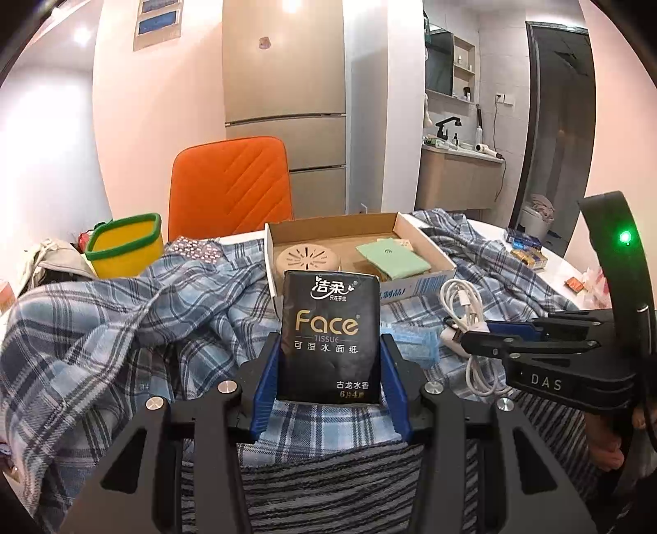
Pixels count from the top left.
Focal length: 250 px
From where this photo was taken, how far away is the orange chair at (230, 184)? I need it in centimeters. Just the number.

60.7

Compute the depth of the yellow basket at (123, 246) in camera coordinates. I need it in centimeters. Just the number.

27.2

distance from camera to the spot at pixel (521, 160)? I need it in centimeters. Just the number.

136.3

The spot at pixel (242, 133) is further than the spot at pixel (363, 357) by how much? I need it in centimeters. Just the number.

75.8

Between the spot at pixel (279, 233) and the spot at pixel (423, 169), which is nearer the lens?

spot at pixel (279, 233)

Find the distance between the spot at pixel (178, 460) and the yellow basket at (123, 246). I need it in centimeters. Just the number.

34.3

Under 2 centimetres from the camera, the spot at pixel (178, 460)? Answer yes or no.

No.

